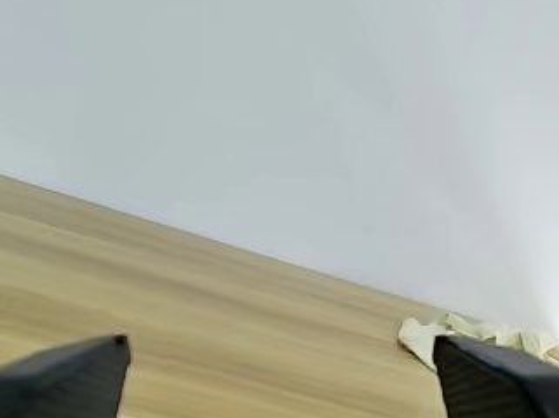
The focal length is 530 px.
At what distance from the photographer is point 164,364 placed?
12.44 inches

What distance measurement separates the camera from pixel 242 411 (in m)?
0.296

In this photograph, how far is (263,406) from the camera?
0.311 meters

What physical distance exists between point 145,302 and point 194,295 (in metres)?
0.060

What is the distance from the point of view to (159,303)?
1.329 ft

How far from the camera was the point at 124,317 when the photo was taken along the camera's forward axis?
1.188ft

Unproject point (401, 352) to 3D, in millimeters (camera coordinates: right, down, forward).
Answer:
(119, 140, 510)

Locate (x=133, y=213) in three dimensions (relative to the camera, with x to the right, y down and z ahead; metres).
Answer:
(-0.161, 0.004, 0.580)

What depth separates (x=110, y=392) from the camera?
0.283 ft

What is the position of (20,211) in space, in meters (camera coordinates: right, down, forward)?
(-0.242, 0.001, 0.484)

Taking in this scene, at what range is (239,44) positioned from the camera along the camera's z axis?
55.8cm

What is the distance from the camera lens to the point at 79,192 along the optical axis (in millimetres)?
563

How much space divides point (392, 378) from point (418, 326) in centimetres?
15.9

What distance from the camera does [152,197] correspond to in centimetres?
57.5
